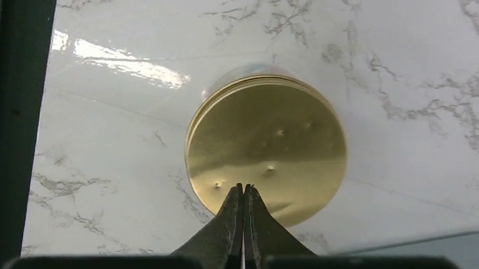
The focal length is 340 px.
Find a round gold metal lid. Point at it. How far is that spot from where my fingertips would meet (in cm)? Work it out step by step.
Where the fingertips would meet: at (244, 196), depth ≈ 14.9 cm
Round gold metal lid: at (266, 131), depth ≈ 16.3 cm
Ahead = object depth − fingertip depth = 16.3 − 14.9 = 1.4 cm
Right of the fingertips ≈ 1.0 cm
Down from the fingertips ≈ -2.9 cm
Distance = √(ahead² + right² + down²) = √(1.4² + 1.0² + (-2.9)²) = 3.4 cm
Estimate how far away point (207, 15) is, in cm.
20.4
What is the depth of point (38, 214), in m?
0.249
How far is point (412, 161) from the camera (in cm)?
25.4
